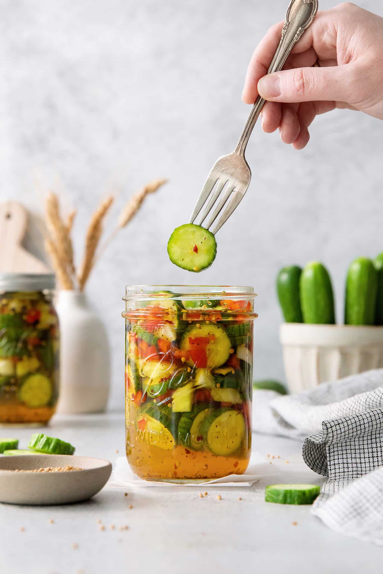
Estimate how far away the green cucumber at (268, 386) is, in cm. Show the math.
Endpoints: (253, 383), (287, 390)
Actual size ≈ 3.2 cm
Apparent size = √((287 − 253)² + (390 − 383)²) = 35 px
Focal length ≈ 1160 px
Distance = focal length × actual size ÷ apparent size = 1160 × 3.2 ÷ 35 = 106.1 cm
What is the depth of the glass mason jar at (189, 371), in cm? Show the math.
Endpoints: (189, 286), (189, 480)
Actual size ≈ 11.6 cm
Apparent size = 480 − 286 = 194 px
Distance = focal length × actual size ÷ apparent size = 1160 × 11.6 ÷ 194 = 69.4 cm
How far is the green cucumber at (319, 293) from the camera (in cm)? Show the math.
Endpoints: (314, 261), (318, 324)
Actual size ≈ 5.6 cm
Apparent size = √((318 − 314)² + (324 − 261)²) = 63 px
Distance = focal length × actual size ÷ apparent size = 1160 × 5.6 ÷ 63 = 103.1 cm
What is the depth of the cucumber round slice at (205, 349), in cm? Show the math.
Endpoints: (180, 346), (231, 346)
Actual size ≈ 3.0 cm
Apparent size = 231 − 180 = 51 px
Distance = focal length × actual size ÷ apparent size = 1160 × 3.0 ÷ 51 = 68.2 cm
